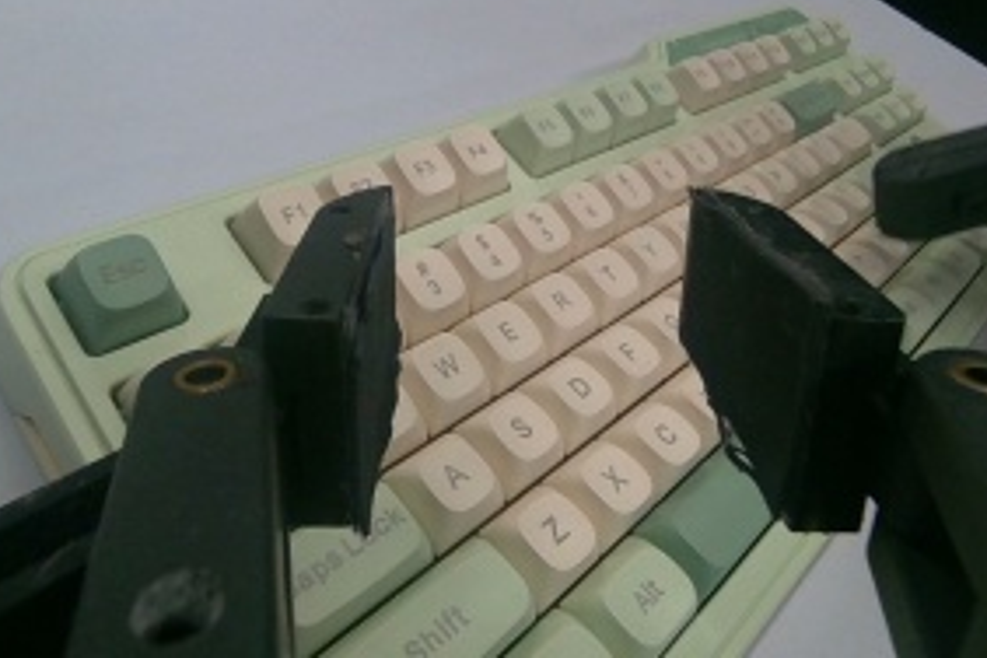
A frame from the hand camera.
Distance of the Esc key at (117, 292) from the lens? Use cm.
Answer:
13.8 cm
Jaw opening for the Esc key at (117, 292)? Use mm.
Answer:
20 mm
